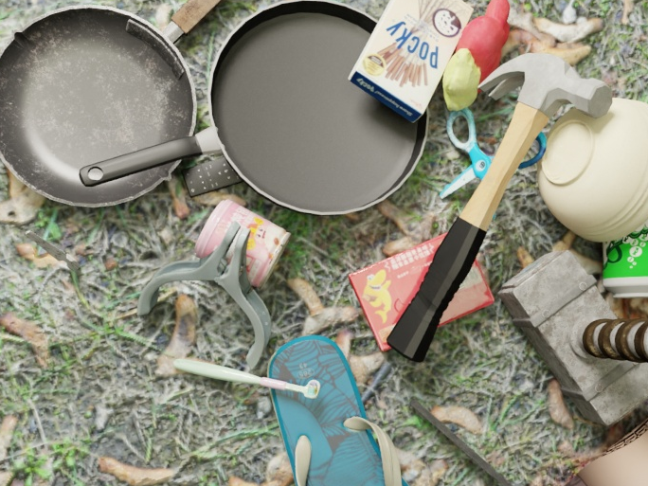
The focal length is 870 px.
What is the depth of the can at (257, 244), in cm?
87.6
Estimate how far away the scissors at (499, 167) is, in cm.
90.7
